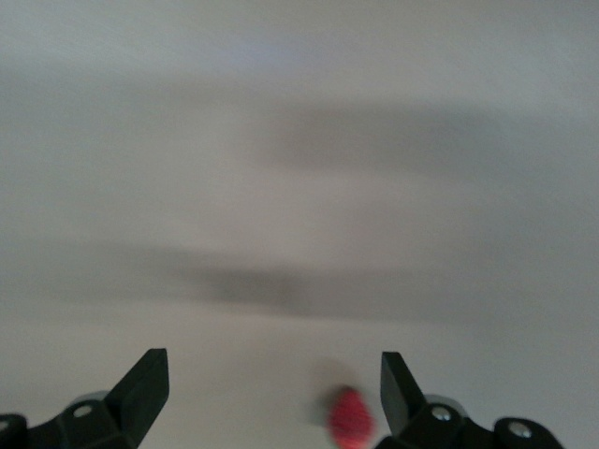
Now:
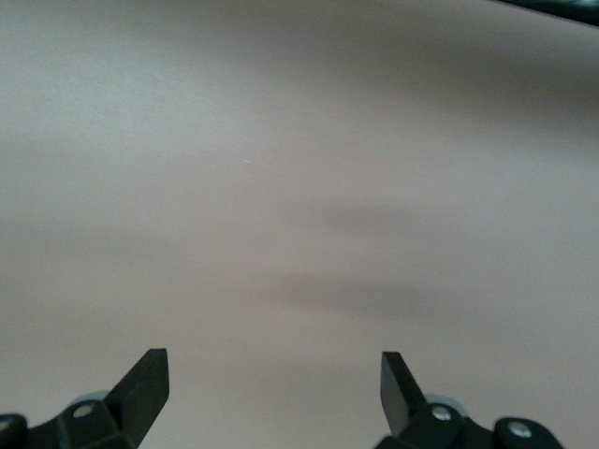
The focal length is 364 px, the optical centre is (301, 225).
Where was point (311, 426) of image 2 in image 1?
out of view
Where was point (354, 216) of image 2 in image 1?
[194, 160]
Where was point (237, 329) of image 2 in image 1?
[27, 380]
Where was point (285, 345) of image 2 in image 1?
hidden
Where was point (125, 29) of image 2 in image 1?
out of view
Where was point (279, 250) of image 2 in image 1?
[57, 239]
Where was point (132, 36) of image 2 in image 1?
out of view
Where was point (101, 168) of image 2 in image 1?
out of view
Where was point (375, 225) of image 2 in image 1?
[245, 176]
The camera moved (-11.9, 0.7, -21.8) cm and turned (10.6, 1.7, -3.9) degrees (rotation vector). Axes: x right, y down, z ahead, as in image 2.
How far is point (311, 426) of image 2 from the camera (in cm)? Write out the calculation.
Match in image 1: out of view, so can't triangulate
Depth ≈ 45.7 cm
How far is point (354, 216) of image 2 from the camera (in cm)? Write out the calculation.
Match in image 1: (194, 160)
Lens distortion: small
Without the rotation = (194, 160) rotated by (-10.6, -1.7, 3.9) degrees = (186, 220)
Disparity in x = 186 - 354 = -168 px
Pixels from centre = 186 - 301 = -115 px
Depth = (focal length × move right - pixels from centre × move ahead) / disparity = (364 × (-11.9) - (-115) × (-21.8)) / (-168) = (-4331.6 - 2507) / (-168) = -6838.6 / (-168) = 40.7 cm
